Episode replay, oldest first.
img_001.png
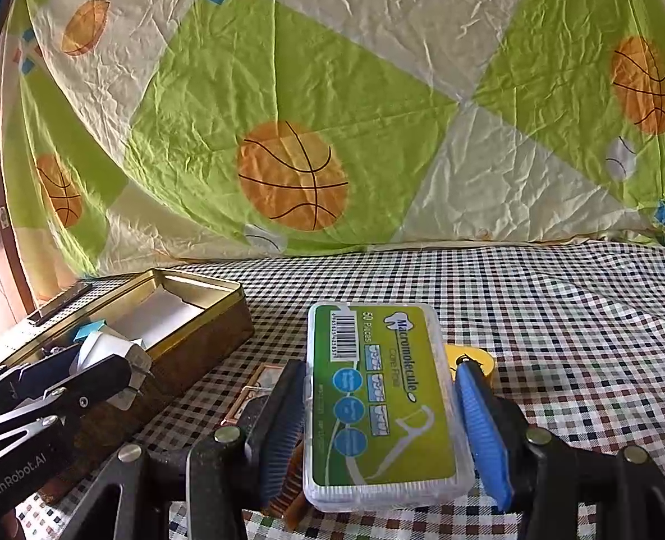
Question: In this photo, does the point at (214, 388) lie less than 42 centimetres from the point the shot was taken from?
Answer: yes

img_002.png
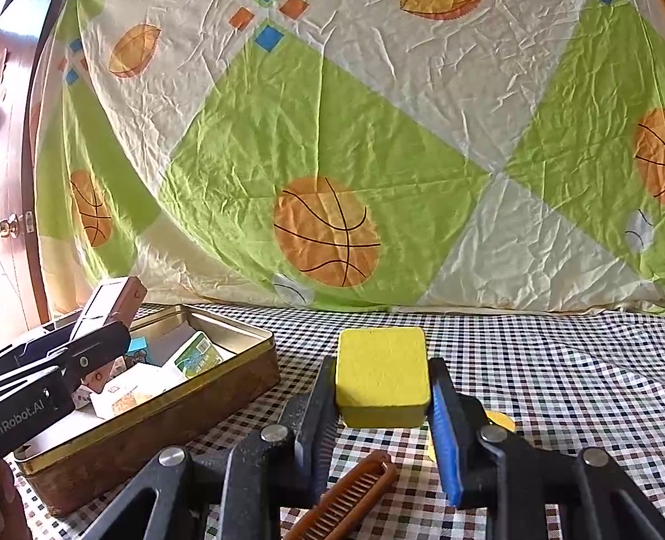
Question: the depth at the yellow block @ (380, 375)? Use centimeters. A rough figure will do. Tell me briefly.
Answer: About 10 centimetres from the camera.

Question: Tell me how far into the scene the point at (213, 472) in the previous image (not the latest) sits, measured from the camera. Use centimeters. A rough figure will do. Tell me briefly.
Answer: The depth is 6 centimetres.

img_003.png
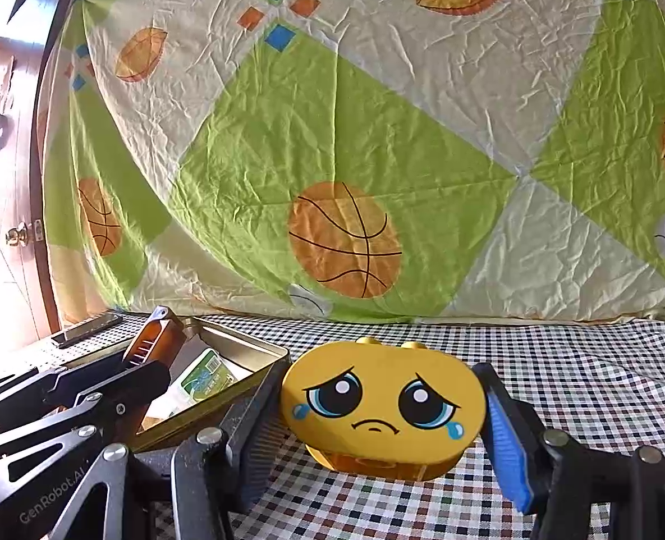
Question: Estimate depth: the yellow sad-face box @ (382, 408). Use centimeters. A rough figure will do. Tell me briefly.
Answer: It's 9 centimetres away.

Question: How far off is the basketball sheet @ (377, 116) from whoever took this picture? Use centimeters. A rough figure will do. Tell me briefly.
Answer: It's about 41 centimetres away.

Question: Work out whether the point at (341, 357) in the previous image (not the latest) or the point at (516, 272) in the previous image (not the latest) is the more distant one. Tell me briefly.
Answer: The point at (516, 272) in the previous image (not the latest), it's more distant.

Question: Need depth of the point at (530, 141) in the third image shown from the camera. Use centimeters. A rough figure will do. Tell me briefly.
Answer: Depth: 36 centimetres.

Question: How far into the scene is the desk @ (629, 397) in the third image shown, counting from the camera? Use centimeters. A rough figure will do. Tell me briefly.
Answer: Approximately 22 centimetres.

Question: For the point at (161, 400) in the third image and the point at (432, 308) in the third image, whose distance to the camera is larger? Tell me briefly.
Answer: The point at (432, 308) in the third image.

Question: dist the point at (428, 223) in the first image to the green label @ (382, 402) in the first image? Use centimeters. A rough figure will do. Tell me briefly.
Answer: Straight line: 38 centimetres.

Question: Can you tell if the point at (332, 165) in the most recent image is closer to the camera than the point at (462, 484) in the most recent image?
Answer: no

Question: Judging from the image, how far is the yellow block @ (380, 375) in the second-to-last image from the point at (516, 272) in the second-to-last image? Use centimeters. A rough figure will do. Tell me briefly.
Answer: Roughly 41 centimetres.

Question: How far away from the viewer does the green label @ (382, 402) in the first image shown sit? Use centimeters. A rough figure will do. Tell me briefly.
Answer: The depth is 10 centimetres.

